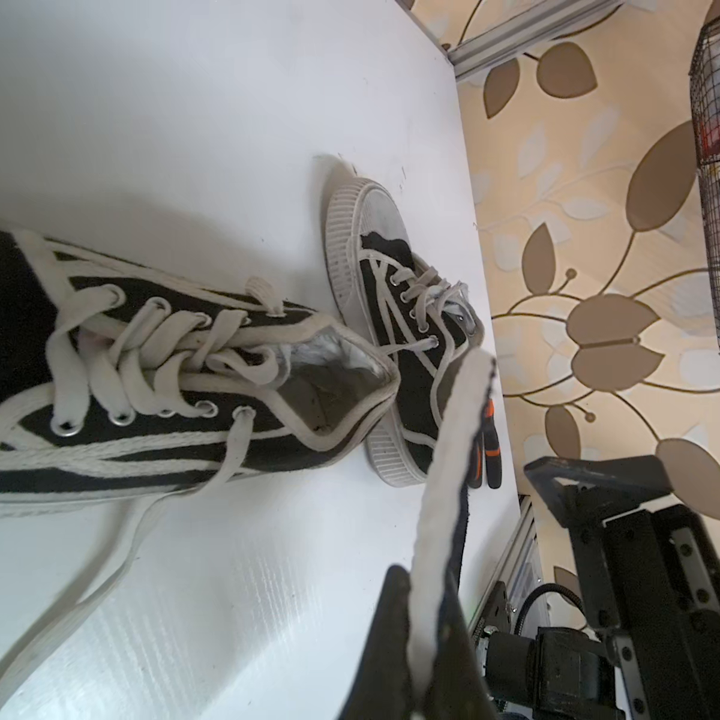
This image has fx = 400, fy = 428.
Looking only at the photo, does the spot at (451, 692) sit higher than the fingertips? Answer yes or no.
no

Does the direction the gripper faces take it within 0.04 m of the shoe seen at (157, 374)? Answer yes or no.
no

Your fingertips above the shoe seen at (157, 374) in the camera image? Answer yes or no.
no

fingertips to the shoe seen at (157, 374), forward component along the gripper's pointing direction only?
approx. 6.4 cm

